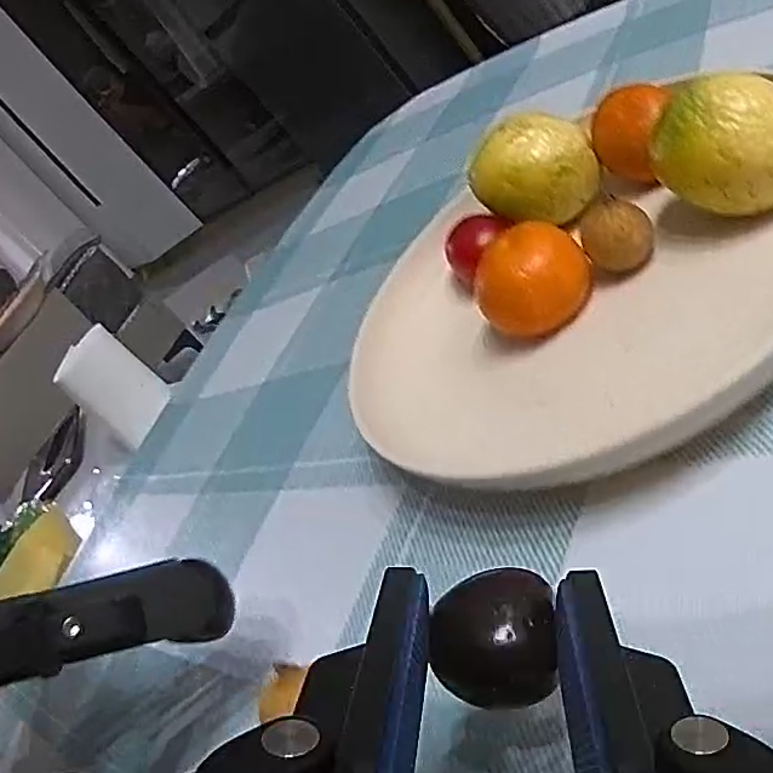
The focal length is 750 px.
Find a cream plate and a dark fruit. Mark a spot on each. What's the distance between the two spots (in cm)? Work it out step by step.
Cream plate: at (671, 345), depth ≈ 22.1 cm
Dark fruit: at (490, 635), depth ≈ 11.8 cm
Gap in the image plane ≈ 7.9 cm
Depth gap = 22.1 - 11.8 = 10.3 cm
Straight-line distance = √(gap in the image plane² + depth gap²) = √(7.9² + 10.3²) = 13.0 cm
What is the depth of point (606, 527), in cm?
19.4
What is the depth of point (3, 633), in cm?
13.2
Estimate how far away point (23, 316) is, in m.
1.127
